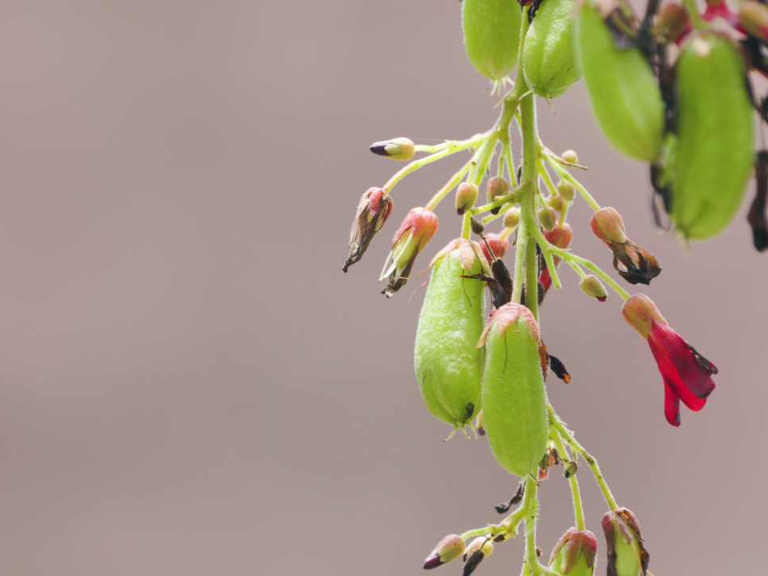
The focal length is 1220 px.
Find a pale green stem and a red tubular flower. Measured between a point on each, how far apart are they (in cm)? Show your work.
Pale green stem: at (434, 158), depth ~ 20.1 cm
Red tubular flower: at (672, 359), depth ~ 19.8 cm
Offset in the image plane ~ 5.1 cm
Depth offset = 20.1 - 19.8 = 0.3 cm
Total distance = sqrt(offset in the image plane**2 + depth offset**2) = sqrt(5.1**2 + 0.3**2) = 5.1 cm
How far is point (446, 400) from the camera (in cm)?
18.4
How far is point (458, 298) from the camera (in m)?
0.190
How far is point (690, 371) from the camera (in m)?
0.197
